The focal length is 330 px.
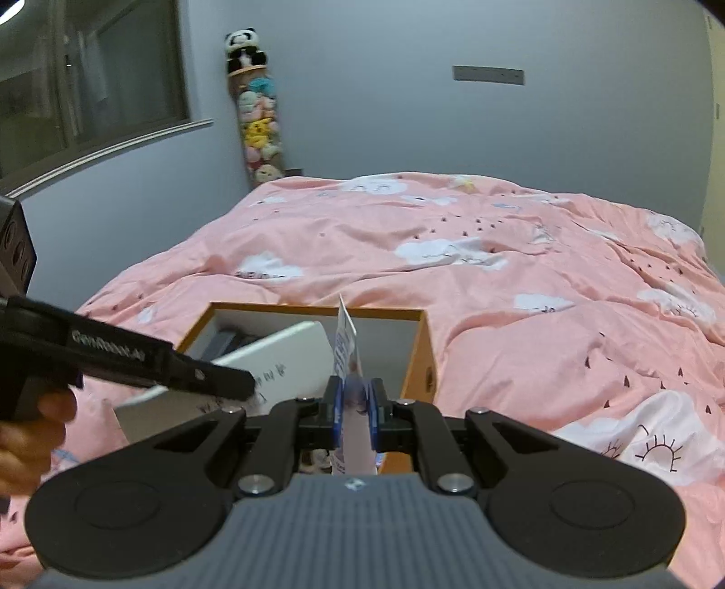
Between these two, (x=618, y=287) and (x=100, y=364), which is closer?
(x=100, y=364)

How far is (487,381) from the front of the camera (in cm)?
32.4

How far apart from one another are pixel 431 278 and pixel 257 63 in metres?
2.077

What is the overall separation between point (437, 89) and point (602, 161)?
112.0cm

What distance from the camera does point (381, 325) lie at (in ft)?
1.155

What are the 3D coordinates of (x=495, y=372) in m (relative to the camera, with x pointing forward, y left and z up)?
(0.327, -0.143, -0.068)

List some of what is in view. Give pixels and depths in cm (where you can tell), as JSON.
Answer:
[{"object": "tube", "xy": [347, 349]}, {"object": "box", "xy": [422, 358], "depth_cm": 29.6}]

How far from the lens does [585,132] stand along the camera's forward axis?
150.0cm

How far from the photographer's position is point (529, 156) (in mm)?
1731

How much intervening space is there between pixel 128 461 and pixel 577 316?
492 mm

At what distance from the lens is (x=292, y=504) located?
4.9cm

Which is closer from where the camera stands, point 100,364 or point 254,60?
point 100,364

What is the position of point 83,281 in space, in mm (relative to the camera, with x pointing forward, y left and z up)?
(1185, 1248, 113)

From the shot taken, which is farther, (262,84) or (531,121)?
(262,84)

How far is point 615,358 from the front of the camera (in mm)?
322

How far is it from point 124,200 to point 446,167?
1846 mm

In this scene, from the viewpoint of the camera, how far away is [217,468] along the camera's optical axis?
6.4cm

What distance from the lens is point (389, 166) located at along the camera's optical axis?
2063mm
